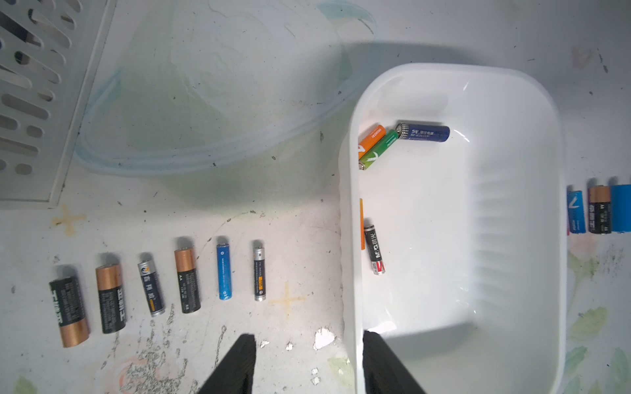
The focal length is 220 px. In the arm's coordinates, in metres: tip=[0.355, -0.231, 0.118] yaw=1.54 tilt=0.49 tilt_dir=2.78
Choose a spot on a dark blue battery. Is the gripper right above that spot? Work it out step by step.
Dark blue battery: pixel (222, 248)
Spot straight below the gripper: (290, 265)
Gap right in the picture: about -0.057 m
Gap up in the picture: about 0.017 m
Picture right, in the arm's axes = (cos(yaw), sin(yaw)) = (cos(1.54), sin(1.54)) = (0.031, 1.000)
Picture up, in the arm's axes = (-sin(yaw), cos(yaw)) = (-1.000, 0.031)
Move = gap right * picture right + gap up * picture up = -0.057 * (0.031, 1.000) + 0.017 * (-1.000, 0.031) = (-0.019, -0.056) m
Goal = tip + move = (0.355, -0.231) + (-0.019, -0.056) = (0.336, -0.287) m
Distance to move = sqrt((-0.019)^2 + (-0.056)^2) = 0.059 m
Lined up (within 0.02 m)? 0.059 >= 0.02, so no
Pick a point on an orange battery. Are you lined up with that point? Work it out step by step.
Orange battery: pixel (378, 133)
Spot straight below the gripper: (290, 265)
Gap right in the picture: about 0.077 m
Gap up in the picture: about 0.109 m
Picture right, in the arm's axes = (cos(yaw), sin(yaw)) = (cos(1.54), sin(1.54)) = (0.031, 1.000)
Picture up, in the arm's axes = (-sin(yaw), cos(yaw)) = (-1.000, 0.031)
Move = gap right * picture right + gap up * picture up = 0.077 * (0.031, 1.000) + 0.109 * (-1.000, 0.031) = (-0.107, 0.080) m
Goal = tip + move = (0.355, -0.231) + (-0.107, 0.080) = (0.248, -0.151) m
Distance to move = sqrt((-0.107)^2 + 0.080^2) = 0.134 m
Lined up (within 0.02 m)? 0.134 >= 0.02, so no
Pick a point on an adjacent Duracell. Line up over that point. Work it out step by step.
Adjacent Duracell: pixel (108, 273)
Spot straight below the gripper: (290, 265)
Gap right in the picture: about -0.140 m
Gap up in the picture: about 0.003 m
Picture right, in the arm's axes = (cos(yaw), sin(yaw)) = (cos(1.54), sin(1.54)) = (0.031, 1.000)
Picture up, in the arm's axes = (-sin(yaw), cos(yaw)) = (-1.000, 0.031)
Move = gap right * picture right + gap up * picture up = -0.140 * (0.031, 1.000) + 0.003 * (-1.000, 0.031) = (-0.007, -0.140) m
Goal = tip + move = (0.355, -0.231) + (-0.007, -0.140) = (0.348, -0.371) m
Distance to move = sqrt((-0.007)^2 + (-0.140)^2) = 0.140 m
Lined up before the move (within 0.02 m)? 0.140 >= 0.02, so no
